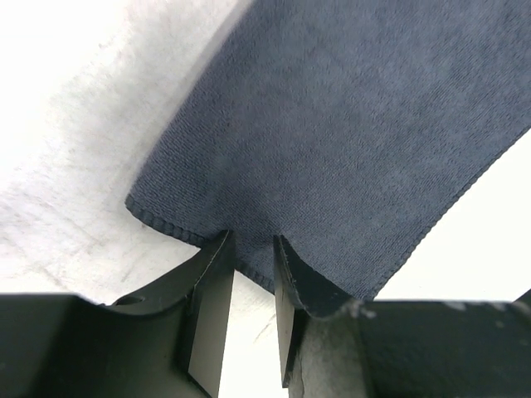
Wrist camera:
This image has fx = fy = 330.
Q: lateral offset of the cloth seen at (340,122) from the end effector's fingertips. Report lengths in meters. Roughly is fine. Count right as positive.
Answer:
0.04
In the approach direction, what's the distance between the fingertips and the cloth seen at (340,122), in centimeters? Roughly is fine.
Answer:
4
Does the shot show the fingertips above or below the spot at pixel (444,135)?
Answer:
below
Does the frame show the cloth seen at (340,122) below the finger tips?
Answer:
no
